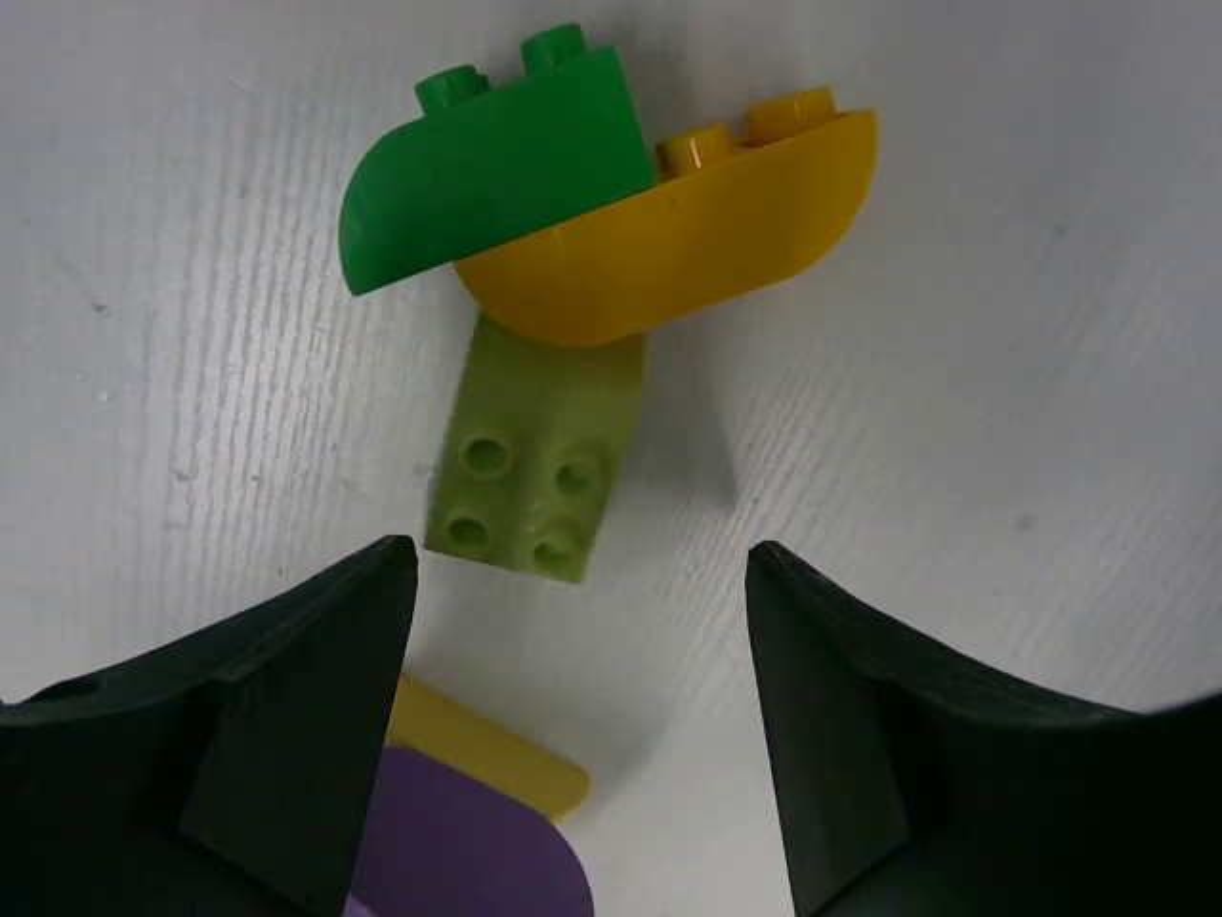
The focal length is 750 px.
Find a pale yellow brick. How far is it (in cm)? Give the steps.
Position in the image: (493, 746)
Edge pixels: (471, 777), (500, 725)
Size in pixels = √((500 - 471)² + (777 - 725)²) = 60 px
True size ≈ 1.4 cm
Distance = focal length × true size / size in pixels = 750 × 1.4 / 60 = 17.5 cm
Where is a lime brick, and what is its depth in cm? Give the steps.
Position in the image: (539, 449)
Edge pixels: (448, 421), (621, 464)
Size in pixels = √((621 - 448)² + (464 - 421)²) = 178 px
True size ≈ 3.1 cm
Distance = focal length × true size / size in pixels = 750 × 3.1 / 178 = 13.1 cm
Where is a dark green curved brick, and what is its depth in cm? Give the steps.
Position in the image: (501, 163)
Edge pixels: (342, 205), (630, 98)
Size in pixels = √((630 - 342)² + (205 - 98)²) = 307 px
True size ≈ 4.2 cm
Distance = focal length × true size / size in pixels = 750 × 4.2 / 307 = 10.3 cm
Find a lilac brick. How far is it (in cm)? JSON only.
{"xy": [459, 851], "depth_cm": 14.9}
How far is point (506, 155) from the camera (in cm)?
10.0
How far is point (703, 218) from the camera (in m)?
0.104
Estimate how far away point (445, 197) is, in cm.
10.2
